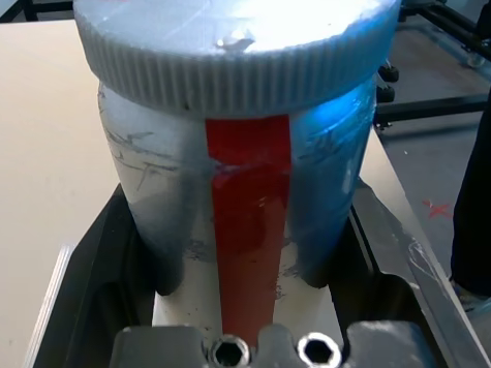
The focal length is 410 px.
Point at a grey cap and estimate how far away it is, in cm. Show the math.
Position in the image: (228, 23)
Edge pixels: (77, 22), (396, 22)
Size in the image = 396 − 77 = 319 px
Actual size ≈ 5.7 cm
Distance from the camera = focal length × actual size ÷ size in the image = 410 × 5.7 ÷ 319 = 7.3 cm
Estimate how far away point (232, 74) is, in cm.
6.6
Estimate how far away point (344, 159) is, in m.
0.085
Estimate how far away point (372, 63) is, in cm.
7.1
